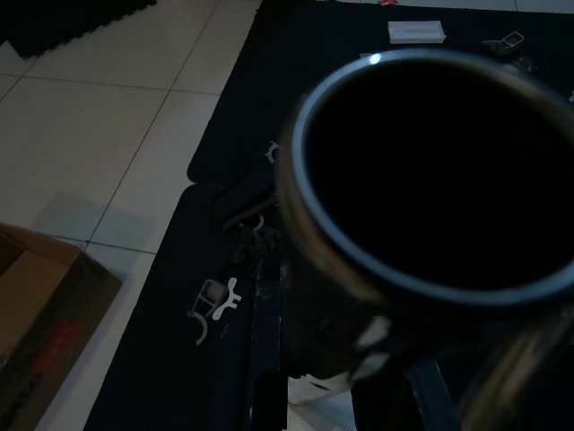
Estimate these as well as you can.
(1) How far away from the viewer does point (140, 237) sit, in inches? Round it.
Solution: About 32 inches.
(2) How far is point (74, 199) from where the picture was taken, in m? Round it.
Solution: I'd say 0.87 metres.
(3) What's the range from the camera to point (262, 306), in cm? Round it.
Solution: 7 centimetres.
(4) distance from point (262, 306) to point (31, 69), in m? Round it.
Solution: I get 1.45 metres.
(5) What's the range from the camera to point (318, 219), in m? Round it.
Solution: 0.04 metres from the camera.
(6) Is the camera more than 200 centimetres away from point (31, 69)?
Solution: No
